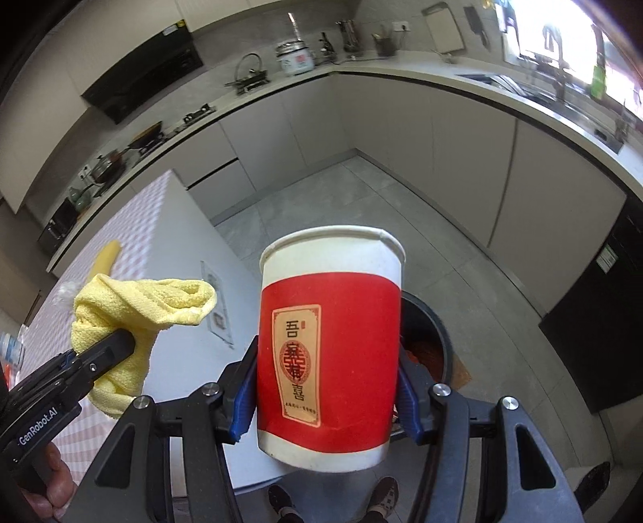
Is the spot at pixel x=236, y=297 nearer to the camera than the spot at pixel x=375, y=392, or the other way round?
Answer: the spot at pixel x=375, y=392
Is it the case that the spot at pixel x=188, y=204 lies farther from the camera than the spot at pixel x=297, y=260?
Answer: yes
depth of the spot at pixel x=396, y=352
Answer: 8.1 cm
